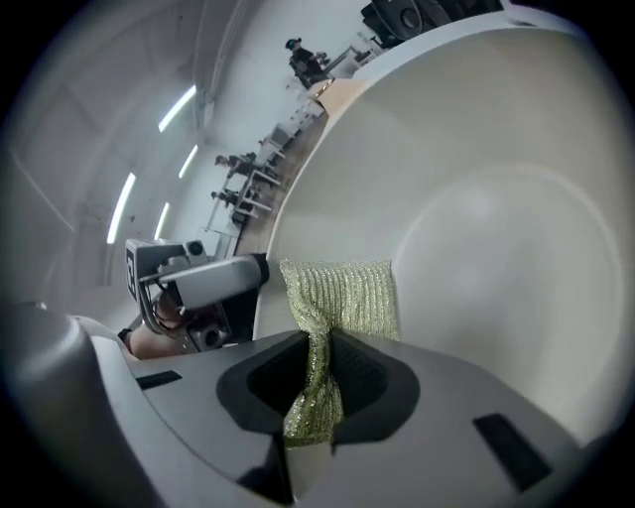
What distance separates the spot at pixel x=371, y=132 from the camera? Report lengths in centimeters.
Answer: I'd say 10.8 cm.
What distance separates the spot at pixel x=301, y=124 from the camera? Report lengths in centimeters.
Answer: I'd say 334.3 cm.
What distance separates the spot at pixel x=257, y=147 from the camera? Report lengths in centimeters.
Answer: I'd say 425.3 cm.
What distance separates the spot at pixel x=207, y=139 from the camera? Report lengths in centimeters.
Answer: I'd say 386.0 cm.
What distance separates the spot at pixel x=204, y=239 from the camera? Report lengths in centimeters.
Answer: I'd say 455.4 cm.
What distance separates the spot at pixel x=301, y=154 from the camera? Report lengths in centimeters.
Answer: I'd say 290.9 cm.
